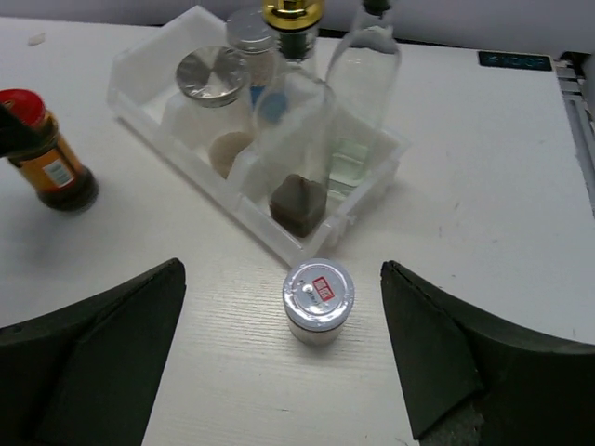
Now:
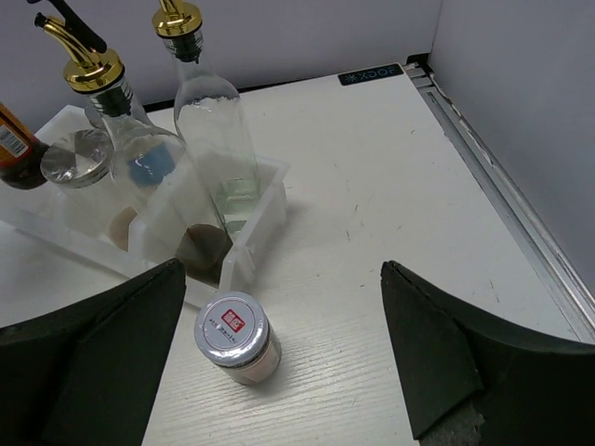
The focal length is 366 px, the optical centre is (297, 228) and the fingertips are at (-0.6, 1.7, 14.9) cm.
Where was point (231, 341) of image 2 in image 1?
[317, 308]
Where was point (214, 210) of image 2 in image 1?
[324, 166]
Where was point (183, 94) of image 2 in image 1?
[351, 40]
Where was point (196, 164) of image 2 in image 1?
[331, 120]
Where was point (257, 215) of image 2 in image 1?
[366, 186]
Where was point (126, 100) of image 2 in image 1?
[305, 48]
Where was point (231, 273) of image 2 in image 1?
[324, 237]
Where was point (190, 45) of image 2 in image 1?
[382, 2]
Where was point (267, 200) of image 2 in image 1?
[379, 174]
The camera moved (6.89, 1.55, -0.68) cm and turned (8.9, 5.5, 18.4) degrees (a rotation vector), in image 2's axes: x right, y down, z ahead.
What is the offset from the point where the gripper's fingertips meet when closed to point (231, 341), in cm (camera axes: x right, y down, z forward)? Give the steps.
Same point in image 1: (317, 308)
Lens distortion: small
Without the rotation = (317, 308) rotated by (-8.9, -5.5, -18.4) degrees = (317, 363)
Parallax in x = 317 - 231 = 86 px
Pixels from centre = 317 - 297 = 20 px
Depth = (focal length · move right - pixels from centre · move ahead) / parallax = (366 · 6.89 - 20 · (-0.68)) / 86 = (2521.74 - (-13.6)) / 86 = 2535.34 / 86 = 29.5 cm
Right of the camera = (x - centre x) · depth / focal length = (231 - 297) · 29.5 / 366 = -5.3 cm
Down from the camera = (y - centre y) · depth / focal length = (341 - 228) · 29.5 / 366 = 9.1 cm
From the fingertips = (right, down, depth) - fingertips = (-5.3, 9.1, 29.5) - (-0.6, 1.7, 14.9) = (-4.7, 7.4, 14.6) cm
Would closing now pinch that exact spot? no
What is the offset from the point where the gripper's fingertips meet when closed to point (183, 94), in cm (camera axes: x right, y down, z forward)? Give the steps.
Same point in image 1: (351, 40)
Lens distortion: small
Without the rotation = (351, 40) rotated by (-8.9, -5.5, -18.4) degrees = (265, 105)
Parallax in x = 265 - 183 = 82 px
Pixels from centre = 265 - 297 = -32 px
Depth = (focal length · move right - pixels from centre · move ahead) / parallax = (366 · 6.89 - (-32) · (-0.68)) / 82 = (2521.74 - 21.76) / 82 = 2499.98 / 82 = 30.5 cm
Right of the camera ≈ -9.6 cm
Down from the camera ≈ -11.3 cm
From the fingertips = (right, down, depth) - fingertips = (-9.6, -11.3, 30.5) - (-0.6, 1.7, 14.9) = (-9.0, -13.0, 15.6) cm
Would closing now pinch that exact spot? no
